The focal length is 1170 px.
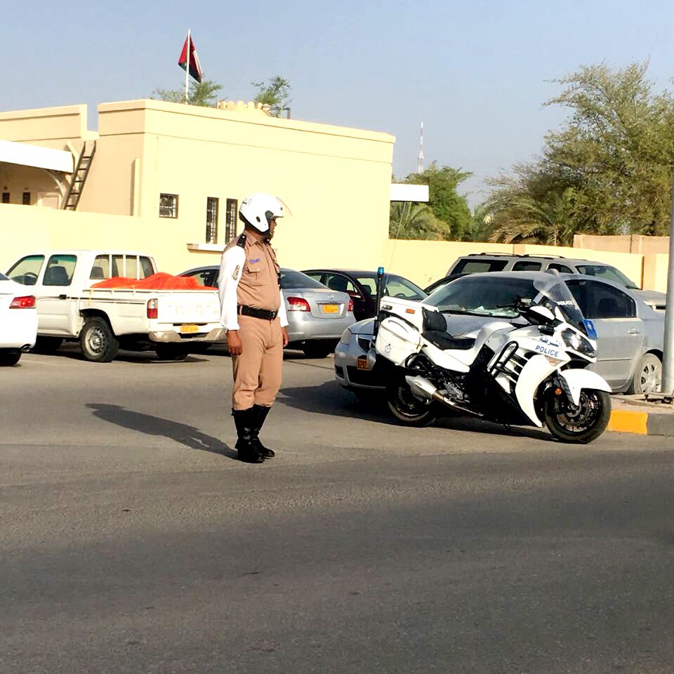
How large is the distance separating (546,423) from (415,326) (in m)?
1.55

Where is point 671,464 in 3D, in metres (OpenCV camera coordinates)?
(2.83, 1.08, 9.91)

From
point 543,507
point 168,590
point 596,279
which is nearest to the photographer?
point 168,590

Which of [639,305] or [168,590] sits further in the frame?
[639,305]

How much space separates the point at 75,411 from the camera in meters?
12.2

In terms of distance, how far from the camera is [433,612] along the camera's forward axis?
17.7 ft

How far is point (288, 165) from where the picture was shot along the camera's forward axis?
35.9m

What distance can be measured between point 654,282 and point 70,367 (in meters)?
30.4

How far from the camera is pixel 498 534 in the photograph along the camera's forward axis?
7039 mm

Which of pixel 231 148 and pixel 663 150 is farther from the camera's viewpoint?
pixel 663 150

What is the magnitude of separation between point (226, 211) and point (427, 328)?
24.1 meters

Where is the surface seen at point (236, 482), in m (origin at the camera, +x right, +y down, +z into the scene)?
(-0.73, 1.05, 8.48)

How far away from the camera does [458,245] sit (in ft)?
129

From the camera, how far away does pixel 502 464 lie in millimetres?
9680

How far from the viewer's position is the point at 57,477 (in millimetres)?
8531

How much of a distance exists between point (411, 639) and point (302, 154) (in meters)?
32.1

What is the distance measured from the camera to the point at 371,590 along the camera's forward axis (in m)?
5.74

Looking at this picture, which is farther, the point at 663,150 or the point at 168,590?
the point at 663,150

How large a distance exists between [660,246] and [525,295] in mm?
35406

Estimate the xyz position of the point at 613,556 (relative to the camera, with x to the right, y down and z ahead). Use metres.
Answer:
(1.55, 1.23, 6.58)

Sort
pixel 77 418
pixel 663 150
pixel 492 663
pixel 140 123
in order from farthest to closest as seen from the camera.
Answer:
pixel 663 150 > pixel 140 123 > pixel 77 418 > pixel 492 663

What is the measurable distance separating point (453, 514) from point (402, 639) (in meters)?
2.66

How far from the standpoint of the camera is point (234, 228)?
35.2 meters
